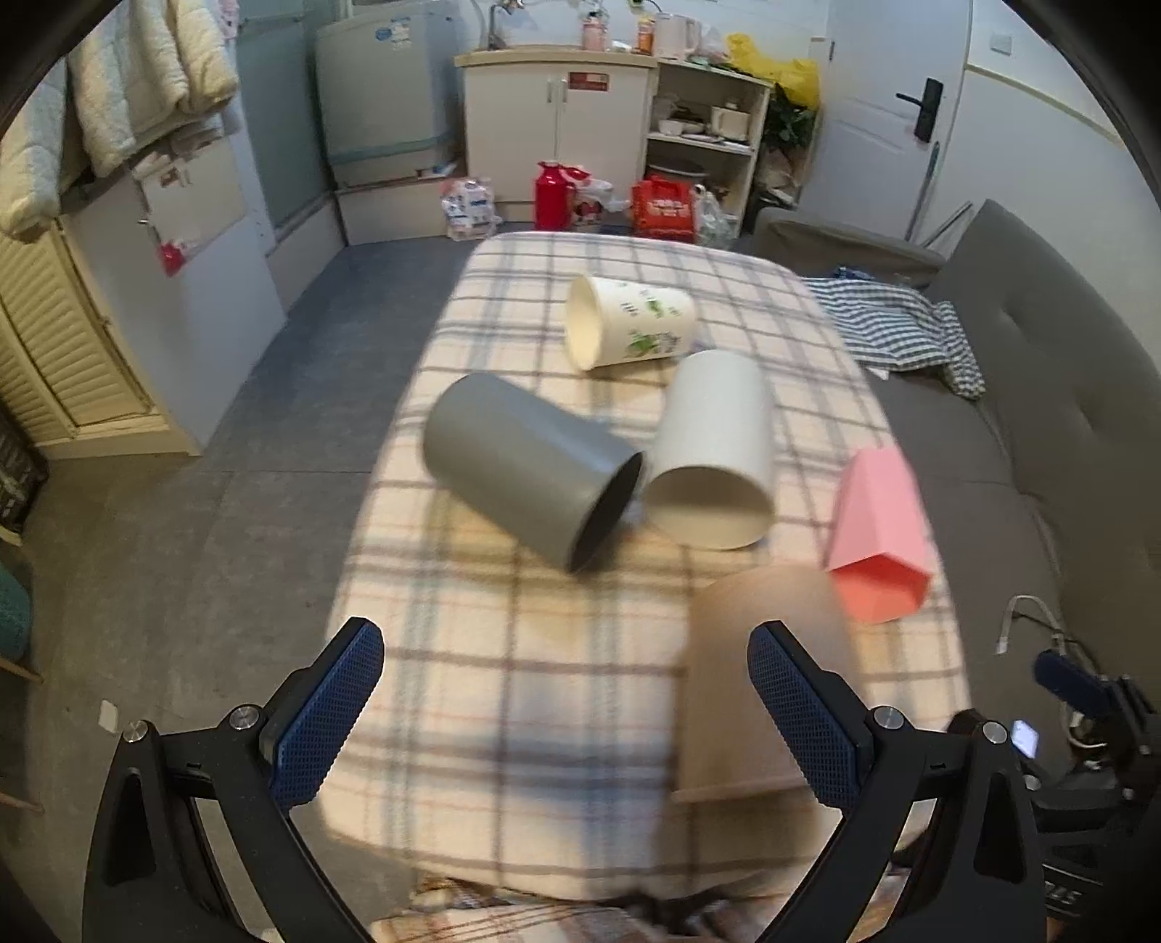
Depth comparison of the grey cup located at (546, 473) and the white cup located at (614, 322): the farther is the white cup.
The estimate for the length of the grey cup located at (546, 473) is 4 in.
